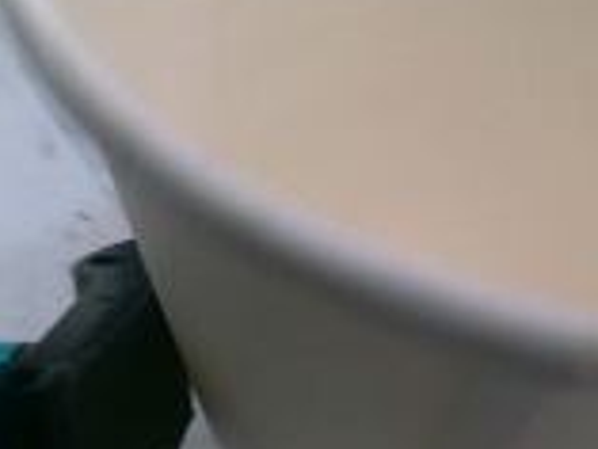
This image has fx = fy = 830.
From this vantage point, how far off is the spot at (x=43, y=93)? In centimetres, please. Use a full sentence.
Measured from the camera, the spot at (x=43, y=93) is 17.6 centimetres away.
From this vantage point, how far off is the spot at (x=161, y=321)? In centimetres, please. Use a full sentence.
Measured from the camera, the spot at (x=161, y=321) is 8.7 centimetres away.
From this vantage point, how far off is the spot at (x=70, y=146)? In centimetres, please. Use a full sentence.
Measured from the camera, the spot at (x=70, y=146) is 16.6 centimetres away.
From this vantage point, how far off is the spot at (x=405, y=435)? In centimetres, please. Use a full sentence.
Measured from the camera, the spot at (x=405, y=435) is 4.9 centimetres away.
From this vantage point, how far off is the spot at (x=165, y=348)? In centimetres, please. Use a full sentence.
Measured from the camera, the spot at (x=165, y=348) is 8.8 centimetres away.
From this vantage point, how far off is the spot at (x=318, y=253)? In centimetres, please. Use a full sentence.
Measured from the camera, the spot at (x=318, y=253) is 3.9 centimetres away.
From the camera, how far is the spot at (x=39, y=195)? In centimetres, please. Use a full sentence.
The photo places the spot at (x=39, y=195) at a depth of 15.8 centimetres.
If I drew a straight line from the spot at (x=70, y=146) to the spot at (x=161, y=321), how long would it be? In centimetres, please. Use a full sentence.
Between the spot at (x=70, y=146) and the spot at (x=161, y=321), the distance is 8.8 centimetres.
